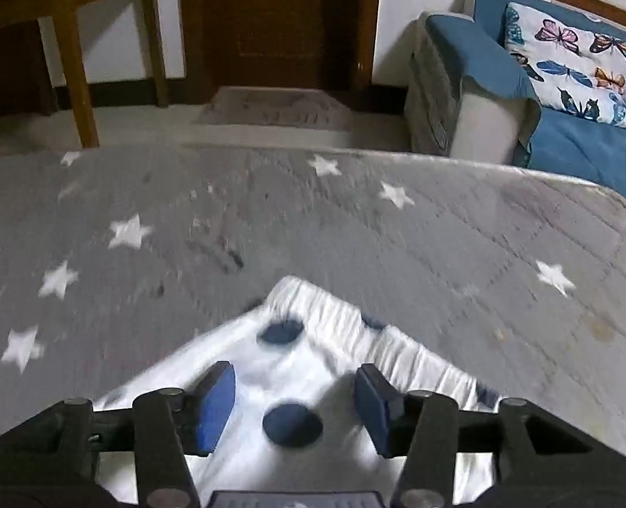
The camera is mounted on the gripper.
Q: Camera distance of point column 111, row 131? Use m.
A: Roughly 1.709 metres.
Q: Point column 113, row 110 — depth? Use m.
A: It's about 1.874 metres away.
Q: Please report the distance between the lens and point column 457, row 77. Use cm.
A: That's 100.0 centimetres.
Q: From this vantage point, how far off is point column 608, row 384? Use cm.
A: That's 16.0 centimetres.
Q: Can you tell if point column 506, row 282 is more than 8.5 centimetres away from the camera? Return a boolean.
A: True
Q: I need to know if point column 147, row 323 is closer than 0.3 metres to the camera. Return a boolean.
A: True
